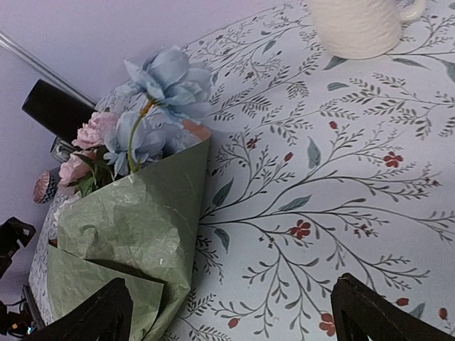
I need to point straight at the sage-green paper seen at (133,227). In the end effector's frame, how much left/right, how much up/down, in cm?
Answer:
7.8 cm to the left; 3.2 cm down
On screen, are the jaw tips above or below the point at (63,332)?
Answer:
Above
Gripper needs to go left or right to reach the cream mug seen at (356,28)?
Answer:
Right
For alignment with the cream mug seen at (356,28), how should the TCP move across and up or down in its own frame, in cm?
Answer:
11.9 cm to the right; 13.0 cm up
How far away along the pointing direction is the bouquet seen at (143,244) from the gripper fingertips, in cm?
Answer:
8.0 cm
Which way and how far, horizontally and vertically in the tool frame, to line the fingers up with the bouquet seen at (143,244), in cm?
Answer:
7.2 cm to the left; 4.9 cm down
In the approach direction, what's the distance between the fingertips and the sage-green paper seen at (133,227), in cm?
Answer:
8.2 cm
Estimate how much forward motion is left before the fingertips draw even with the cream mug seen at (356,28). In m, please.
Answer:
0.154 m
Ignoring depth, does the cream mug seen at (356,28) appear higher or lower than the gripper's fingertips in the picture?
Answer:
Higher
